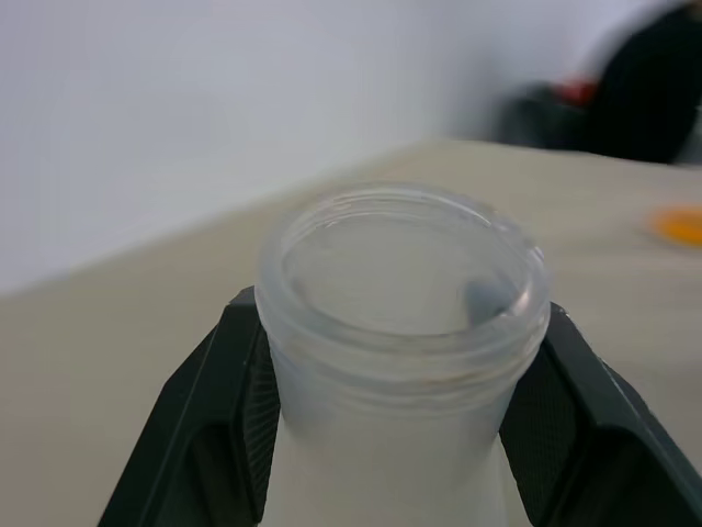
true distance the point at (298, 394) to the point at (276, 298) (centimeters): 1.6
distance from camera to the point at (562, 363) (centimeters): 6.5
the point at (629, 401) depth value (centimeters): 6.3
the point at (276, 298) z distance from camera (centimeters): 6.5
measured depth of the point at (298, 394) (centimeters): 6.8
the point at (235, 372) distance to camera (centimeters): 6.3
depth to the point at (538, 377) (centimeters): 6.9
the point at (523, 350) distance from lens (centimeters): 6.6
